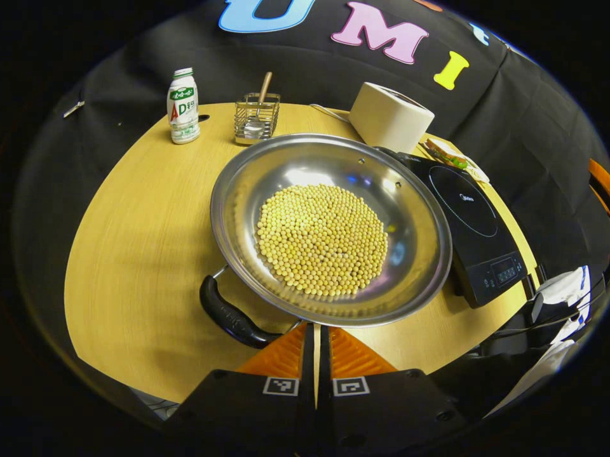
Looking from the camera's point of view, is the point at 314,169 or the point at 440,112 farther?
the point at 440,112

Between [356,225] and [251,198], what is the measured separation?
130 mm

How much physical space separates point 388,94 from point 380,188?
28.0 cm

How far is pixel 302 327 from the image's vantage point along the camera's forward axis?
13.1 centimetres

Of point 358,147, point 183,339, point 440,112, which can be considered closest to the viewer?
point 183,339

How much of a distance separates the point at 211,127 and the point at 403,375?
0.541 metres

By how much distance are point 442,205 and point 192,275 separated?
0.372m

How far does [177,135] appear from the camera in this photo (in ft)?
1.014

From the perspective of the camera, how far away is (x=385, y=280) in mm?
206

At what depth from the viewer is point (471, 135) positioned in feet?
2.436

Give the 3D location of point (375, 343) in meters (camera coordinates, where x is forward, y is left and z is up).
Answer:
(0.186, -0.076, -0.147)

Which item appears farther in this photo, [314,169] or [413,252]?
[314,169]

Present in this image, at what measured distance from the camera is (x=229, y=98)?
21.50 inches

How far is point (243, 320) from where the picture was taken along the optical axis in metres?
0.137

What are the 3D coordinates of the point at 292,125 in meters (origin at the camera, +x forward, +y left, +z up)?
(0.441, 0.035, 0.284)

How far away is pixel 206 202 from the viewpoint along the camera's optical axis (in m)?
0.261

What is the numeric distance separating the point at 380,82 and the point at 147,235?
2.926 feet

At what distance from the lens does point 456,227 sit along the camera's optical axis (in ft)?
0.832

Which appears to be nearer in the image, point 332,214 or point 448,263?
point 448,263

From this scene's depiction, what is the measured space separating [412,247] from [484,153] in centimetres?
114.6

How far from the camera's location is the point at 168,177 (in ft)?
0.893

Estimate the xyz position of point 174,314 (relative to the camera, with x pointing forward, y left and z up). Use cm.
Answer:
(16.5, 14.0, -10.0)

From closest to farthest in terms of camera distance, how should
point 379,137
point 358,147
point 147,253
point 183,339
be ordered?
point 183,339, point 147,253, point 358,147, point 379,137
